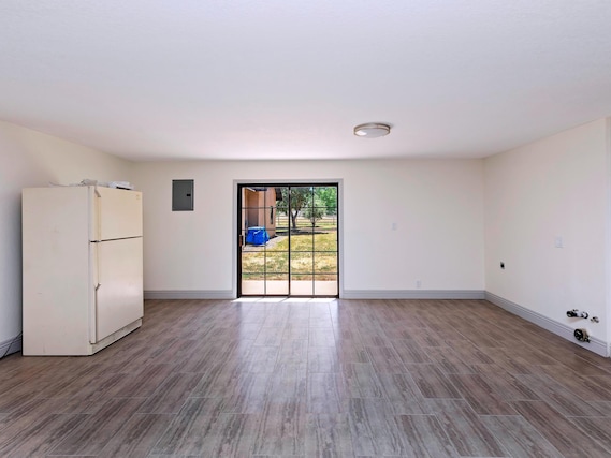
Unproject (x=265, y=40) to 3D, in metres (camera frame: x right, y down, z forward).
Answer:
(-0.22, -1.04, 1.78)

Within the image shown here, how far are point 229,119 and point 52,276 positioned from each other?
242 cm

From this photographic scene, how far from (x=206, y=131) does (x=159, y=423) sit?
111 inches

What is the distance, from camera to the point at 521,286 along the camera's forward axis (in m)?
4.51

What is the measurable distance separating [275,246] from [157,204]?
216cm

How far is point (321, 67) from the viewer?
210cm

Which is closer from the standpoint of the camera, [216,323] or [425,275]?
[216,323]

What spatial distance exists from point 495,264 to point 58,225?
19.4ft

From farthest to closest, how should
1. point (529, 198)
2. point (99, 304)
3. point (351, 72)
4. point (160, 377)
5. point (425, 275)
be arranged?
point (425, 275) → point (529, 198) → point (99, 304) → point (160, 377) → point (351, 72)

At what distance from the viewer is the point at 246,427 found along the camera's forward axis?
2.13 meters

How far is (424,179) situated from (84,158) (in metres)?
5.17

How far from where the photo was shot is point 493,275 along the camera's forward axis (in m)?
5.22

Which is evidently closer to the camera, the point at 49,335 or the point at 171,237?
the point at 49,335

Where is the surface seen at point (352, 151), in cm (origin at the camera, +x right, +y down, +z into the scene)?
(70, -114, 473)

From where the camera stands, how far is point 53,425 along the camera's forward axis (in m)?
2.17

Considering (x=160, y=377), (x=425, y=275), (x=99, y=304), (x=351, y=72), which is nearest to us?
(x=351, y=72)

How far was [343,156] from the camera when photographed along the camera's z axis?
16.6 ft

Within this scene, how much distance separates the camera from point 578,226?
352cm

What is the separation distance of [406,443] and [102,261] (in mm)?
3307

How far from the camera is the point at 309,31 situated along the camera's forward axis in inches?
66.9

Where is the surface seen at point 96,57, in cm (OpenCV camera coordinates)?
(-128, -105, 197)

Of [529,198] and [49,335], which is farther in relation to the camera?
[529,198]

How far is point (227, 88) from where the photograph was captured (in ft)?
8.00
